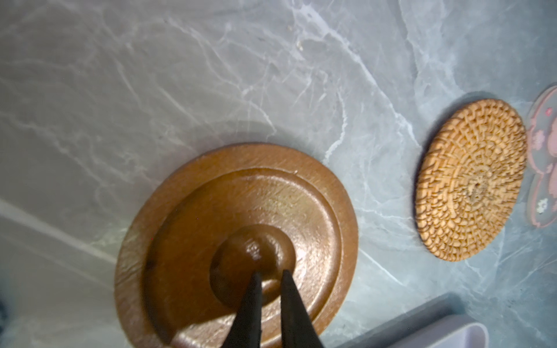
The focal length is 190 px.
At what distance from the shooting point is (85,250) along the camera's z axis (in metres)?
0.08

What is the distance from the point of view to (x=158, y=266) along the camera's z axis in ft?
0.26

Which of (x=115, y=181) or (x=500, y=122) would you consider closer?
(x=115, y=181)

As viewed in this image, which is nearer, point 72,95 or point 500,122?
point 72,95

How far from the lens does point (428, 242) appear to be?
0.13 meters

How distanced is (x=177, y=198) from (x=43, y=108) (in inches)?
2.02

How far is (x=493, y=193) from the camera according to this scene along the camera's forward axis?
5.62 inches

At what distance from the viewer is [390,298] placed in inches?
5.37

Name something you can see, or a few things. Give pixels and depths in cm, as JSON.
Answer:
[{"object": "wooden coaster", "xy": [241, 196], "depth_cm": 8.3}]

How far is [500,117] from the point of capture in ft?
0.42

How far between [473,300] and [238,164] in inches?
9.28

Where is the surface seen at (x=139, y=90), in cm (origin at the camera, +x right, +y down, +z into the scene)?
(-4.9, -2.8, 7.3)

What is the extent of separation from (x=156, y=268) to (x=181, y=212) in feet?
0.08

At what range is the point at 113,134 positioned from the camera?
0.07 metres

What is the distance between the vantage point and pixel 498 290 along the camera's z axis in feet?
0.59

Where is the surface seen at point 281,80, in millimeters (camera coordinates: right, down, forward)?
(5, -38, 88)

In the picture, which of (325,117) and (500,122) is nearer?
(325,117)

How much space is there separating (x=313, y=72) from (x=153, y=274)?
0.11m
